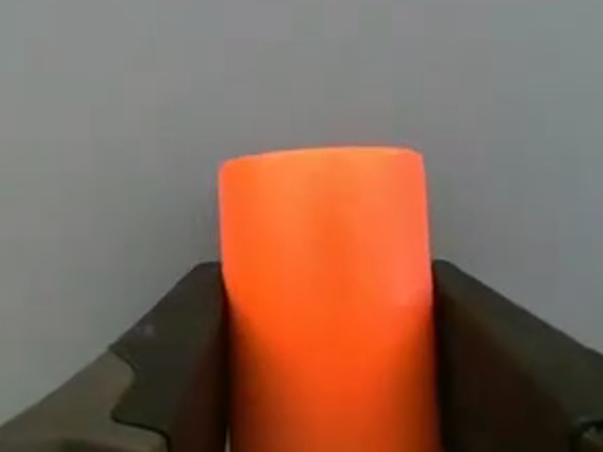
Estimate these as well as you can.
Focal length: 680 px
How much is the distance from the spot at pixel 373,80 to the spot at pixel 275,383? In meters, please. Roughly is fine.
0.06 m
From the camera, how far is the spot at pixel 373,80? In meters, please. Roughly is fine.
0.12 m
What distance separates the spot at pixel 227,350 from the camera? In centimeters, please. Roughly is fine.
9 cm
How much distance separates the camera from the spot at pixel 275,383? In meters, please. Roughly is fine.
0.09 m
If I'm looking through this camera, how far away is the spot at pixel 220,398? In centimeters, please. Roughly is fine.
9 cm
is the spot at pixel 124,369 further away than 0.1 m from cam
no
